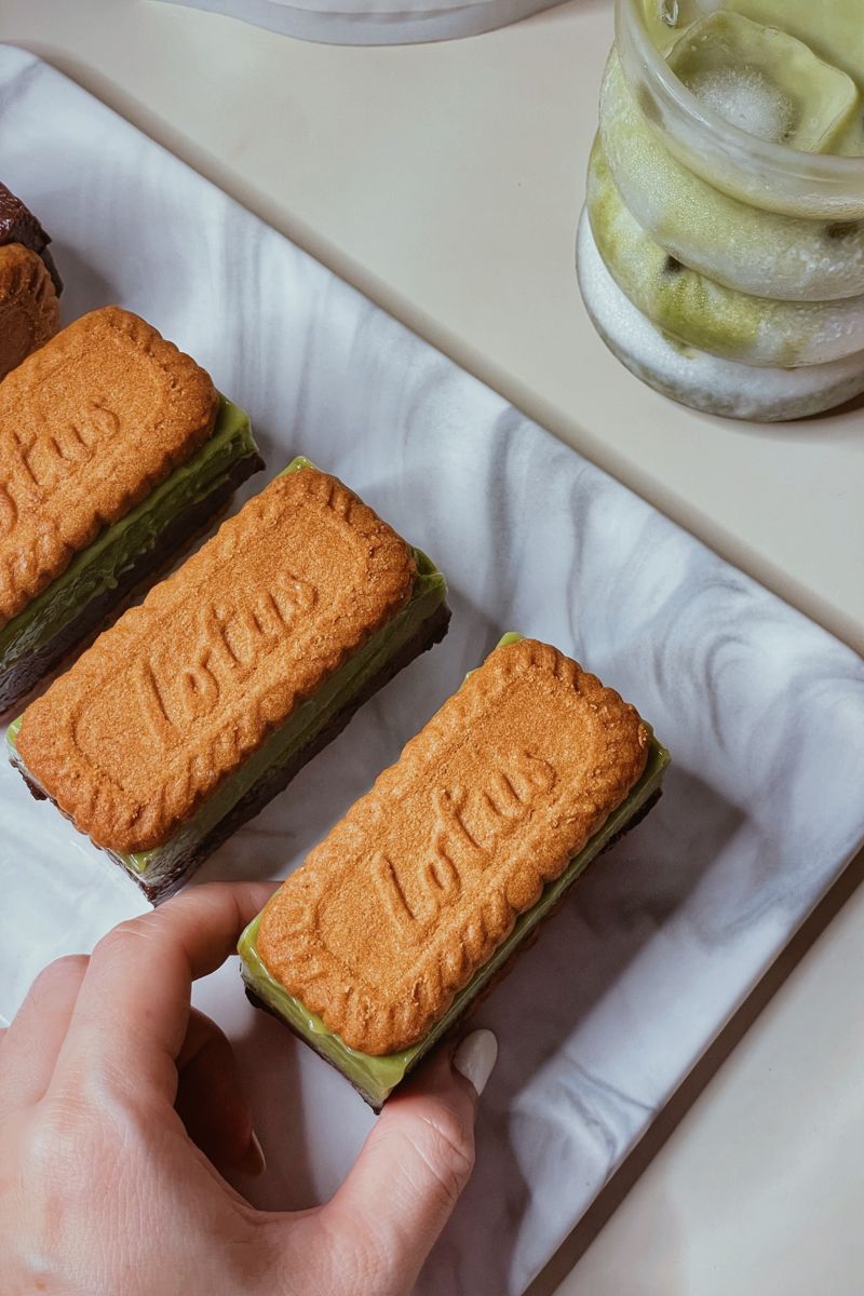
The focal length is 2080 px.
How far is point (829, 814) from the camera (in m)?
0.28
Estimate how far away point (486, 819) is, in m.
0.26
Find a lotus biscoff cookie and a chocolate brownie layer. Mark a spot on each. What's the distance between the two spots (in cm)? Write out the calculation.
Lotus biscoff cookie: pixel (449, 862), depth ≈ 25.9 cm
Chocolate brownie layer: pixel (284, 770), depth ≈ 28.6 cm
Difference across the image ≈ 2.5 cm
Depth difference = 28.6 − 25.9 = 2.7 cm
Straight-line distance = √(difference across the image² + depth difference²) = √(2.5² + 2.7²) = 3.7 cm
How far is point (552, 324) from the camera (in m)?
0.31
